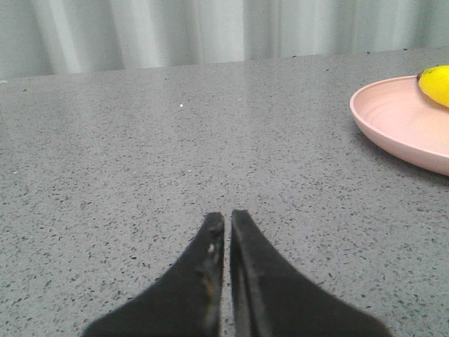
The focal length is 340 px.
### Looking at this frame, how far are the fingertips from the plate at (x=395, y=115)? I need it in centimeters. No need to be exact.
Approximately 30 cm

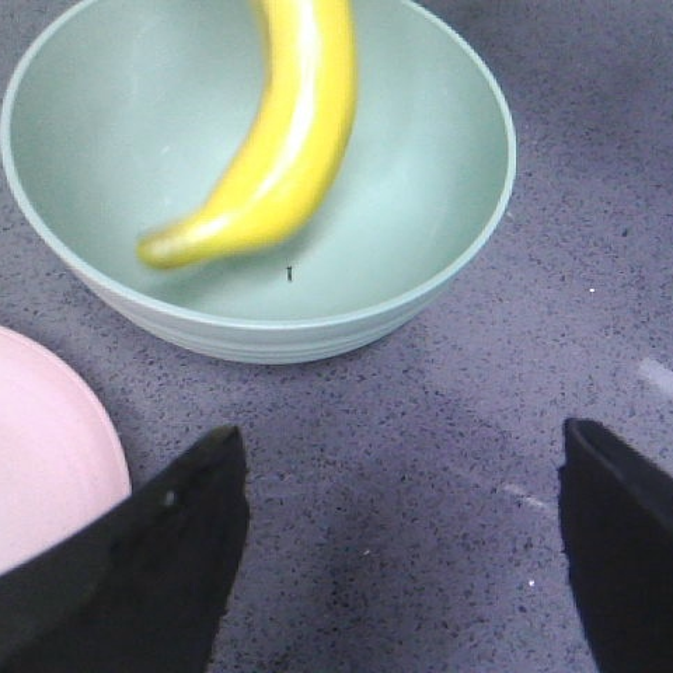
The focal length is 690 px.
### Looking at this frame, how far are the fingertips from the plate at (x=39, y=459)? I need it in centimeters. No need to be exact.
Approximately 21 cm

